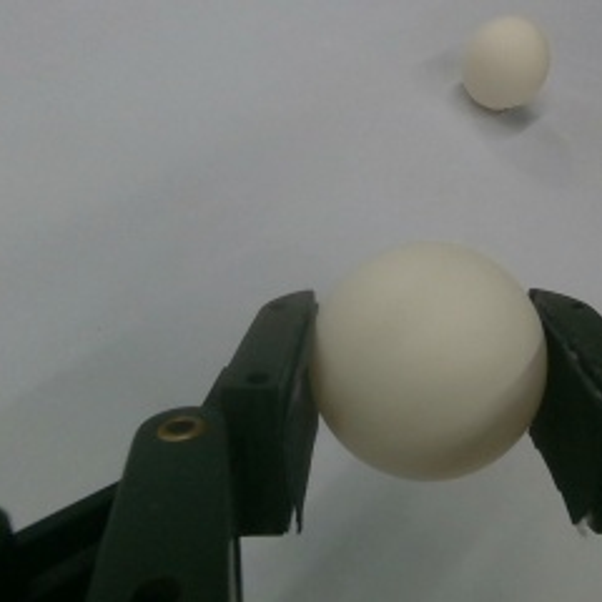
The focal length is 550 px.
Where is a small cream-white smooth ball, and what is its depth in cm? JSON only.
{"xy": [507, 56], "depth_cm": 23.4}
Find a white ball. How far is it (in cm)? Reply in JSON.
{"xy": [430, 342], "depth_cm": 7.0}
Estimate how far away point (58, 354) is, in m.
0.163
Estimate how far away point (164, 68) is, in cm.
23.5
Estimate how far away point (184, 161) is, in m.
0.210
